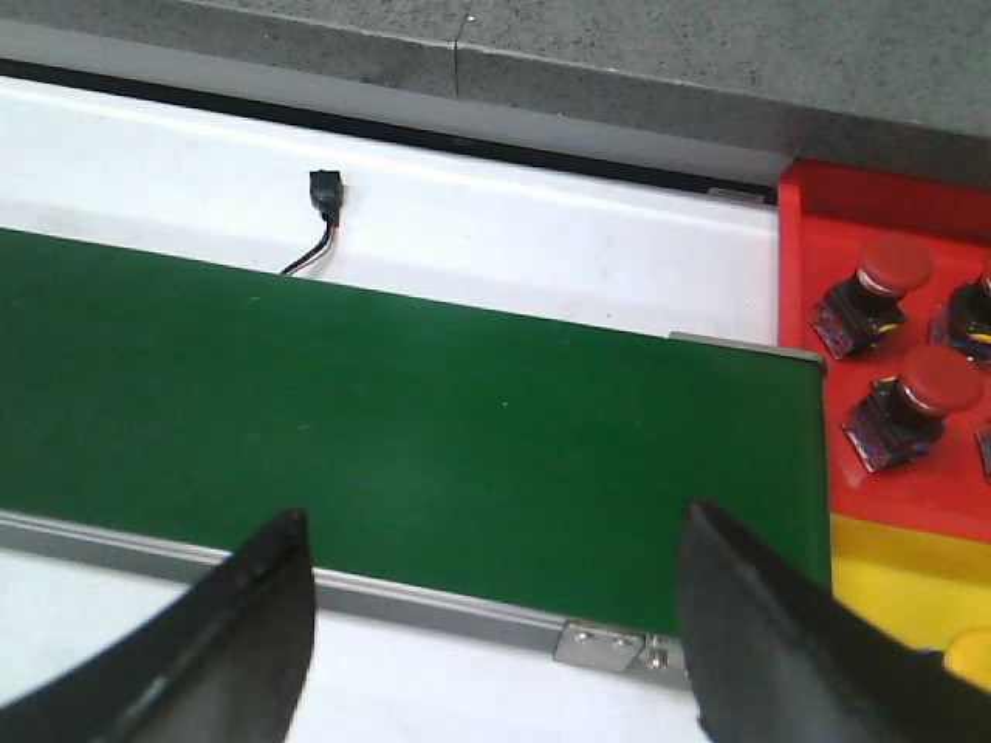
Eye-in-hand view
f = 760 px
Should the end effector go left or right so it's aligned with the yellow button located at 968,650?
Right.
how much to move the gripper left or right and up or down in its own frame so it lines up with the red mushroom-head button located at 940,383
0.209 m right, then 0.070 m down.
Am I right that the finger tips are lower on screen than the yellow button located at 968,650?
No.
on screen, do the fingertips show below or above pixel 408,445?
Below.
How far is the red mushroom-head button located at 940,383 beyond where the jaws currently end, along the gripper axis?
About 0.241 m.
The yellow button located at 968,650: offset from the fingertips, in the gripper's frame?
0.185 m right, then 0.145 m down, then 0.146 m forward.
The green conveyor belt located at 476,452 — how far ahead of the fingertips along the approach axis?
About 0.215 m.
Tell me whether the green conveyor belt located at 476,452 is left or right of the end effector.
Left.
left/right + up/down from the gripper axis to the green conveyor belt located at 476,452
0.011 m left, then 0.095 m down.
